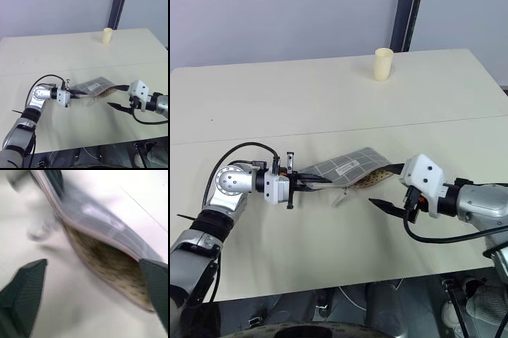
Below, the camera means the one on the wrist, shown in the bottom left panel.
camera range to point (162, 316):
8 centimetres
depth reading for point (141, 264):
10 centimetres
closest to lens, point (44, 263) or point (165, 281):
point (165, 281)
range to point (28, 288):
7 centimetres
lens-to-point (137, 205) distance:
33 centimetres
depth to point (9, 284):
6 centimetres
